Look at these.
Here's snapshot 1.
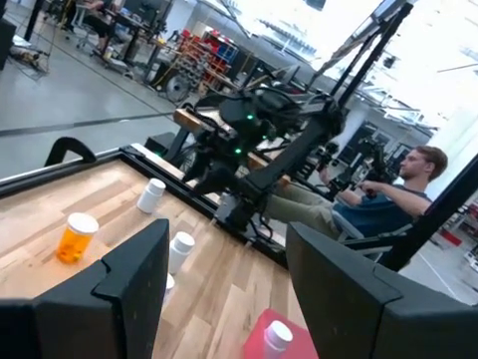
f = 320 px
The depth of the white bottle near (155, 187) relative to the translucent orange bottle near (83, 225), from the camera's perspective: farther.
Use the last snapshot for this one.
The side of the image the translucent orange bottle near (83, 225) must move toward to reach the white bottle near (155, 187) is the right.
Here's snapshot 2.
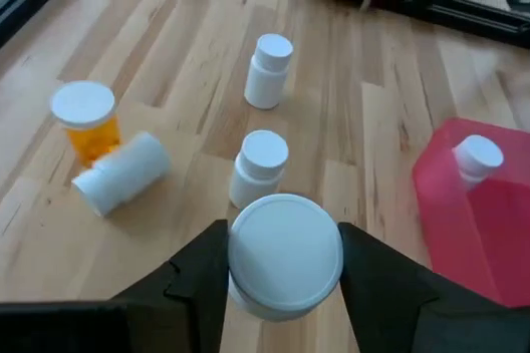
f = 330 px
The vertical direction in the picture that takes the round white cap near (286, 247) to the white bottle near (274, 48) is up.
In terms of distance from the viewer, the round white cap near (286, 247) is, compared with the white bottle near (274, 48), closer.
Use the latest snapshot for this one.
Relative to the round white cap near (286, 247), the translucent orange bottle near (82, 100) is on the left in the image.
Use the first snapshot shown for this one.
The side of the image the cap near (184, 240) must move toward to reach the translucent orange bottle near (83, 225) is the left.
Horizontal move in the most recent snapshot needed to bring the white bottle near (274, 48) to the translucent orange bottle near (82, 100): left.
